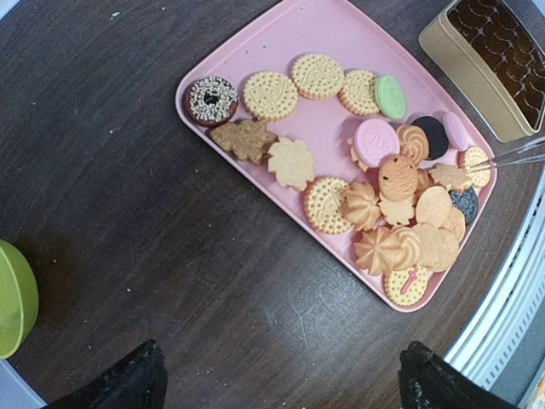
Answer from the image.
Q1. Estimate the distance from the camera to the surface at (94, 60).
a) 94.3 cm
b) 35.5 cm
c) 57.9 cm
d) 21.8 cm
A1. d

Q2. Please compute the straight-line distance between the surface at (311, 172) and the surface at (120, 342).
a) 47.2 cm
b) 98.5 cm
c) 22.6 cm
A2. c

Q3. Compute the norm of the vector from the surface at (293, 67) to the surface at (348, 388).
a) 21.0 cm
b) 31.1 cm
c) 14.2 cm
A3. b

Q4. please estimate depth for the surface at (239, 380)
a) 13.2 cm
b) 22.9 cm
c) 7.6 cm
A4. b

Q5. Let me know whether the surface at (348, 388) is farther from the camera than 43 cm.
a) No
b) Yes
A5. a

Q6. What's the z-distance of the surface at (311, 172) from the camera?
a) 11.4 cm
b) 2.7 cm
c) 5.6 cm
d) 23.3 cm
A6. d

